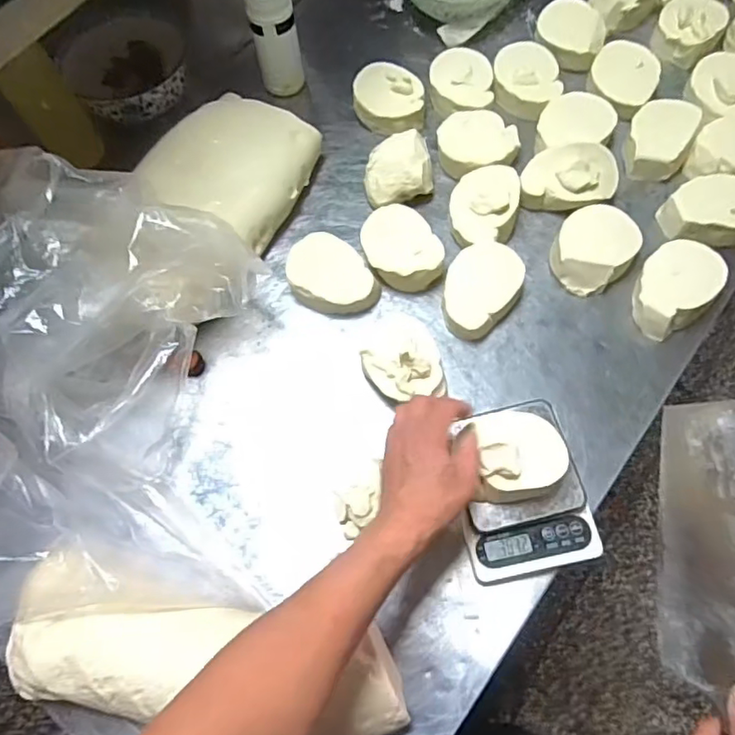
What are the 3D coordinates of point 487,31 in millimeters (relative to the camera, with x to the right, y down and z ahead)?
(198, -557, 958)

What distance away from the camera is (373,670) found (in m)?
0.506

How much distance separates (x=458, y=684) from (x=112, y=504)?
1.360 ft

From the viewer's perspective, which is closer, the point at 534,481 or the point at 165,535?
the point at 534,481

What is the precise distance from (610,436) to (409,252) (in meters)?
0.322

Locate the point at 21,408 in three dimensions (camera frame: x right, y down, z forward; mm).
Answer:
(-360, 43, 601)

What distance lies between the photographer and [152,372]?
24.86 inches

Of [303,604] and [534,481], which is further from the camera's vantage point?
[534,481]

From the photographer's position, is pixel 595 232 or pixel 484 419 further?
pixel 595 232

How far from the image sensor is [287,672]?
0.357 meters

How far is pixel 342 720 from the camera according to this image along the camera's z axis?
492mm

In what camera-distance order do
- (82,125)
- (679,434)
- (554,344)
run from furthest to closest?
(82,125) > (554,344) > (679,434)

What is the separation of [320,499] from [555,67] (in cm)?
70.0

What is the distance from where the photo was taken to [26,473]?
61.0 cm

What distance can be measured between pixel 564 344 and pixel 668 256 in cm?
16.4

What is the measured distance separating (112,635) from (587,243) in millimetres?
675

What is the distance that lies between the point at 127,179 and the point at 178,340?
0.579 ft

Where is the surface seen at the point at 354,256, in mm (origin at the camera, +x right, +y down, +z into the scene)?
(-16, -139, 723)

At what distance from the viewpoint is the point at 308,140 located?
0.783 meters

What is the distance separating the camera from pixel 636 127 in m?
0.788

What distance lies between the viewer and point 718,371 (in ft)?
5.037

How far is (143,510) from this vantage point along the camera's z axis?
0.653 m

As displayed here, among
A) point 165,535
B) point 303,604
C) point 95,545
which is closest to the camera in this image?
point 303,604
